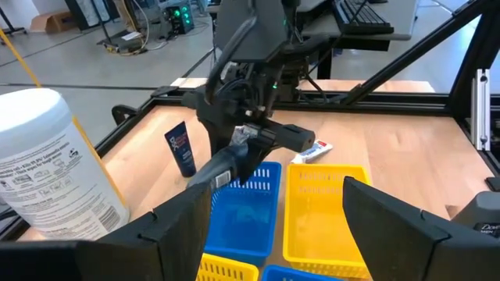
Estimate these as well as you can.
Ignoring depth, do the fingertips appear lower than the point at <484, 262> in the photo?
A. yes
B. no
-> B
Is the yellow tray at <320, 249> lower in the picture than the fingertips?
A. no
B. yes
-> B
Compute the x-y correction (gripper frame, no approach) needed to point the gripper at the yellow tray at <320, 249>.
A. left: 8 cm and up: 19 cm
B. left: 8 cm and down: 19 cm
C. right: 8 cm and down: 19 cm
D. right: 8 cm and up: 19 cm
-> C
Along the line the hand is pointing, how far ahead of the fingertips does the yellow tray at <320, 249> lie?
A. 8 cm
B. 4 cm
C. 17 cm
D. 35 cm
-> C
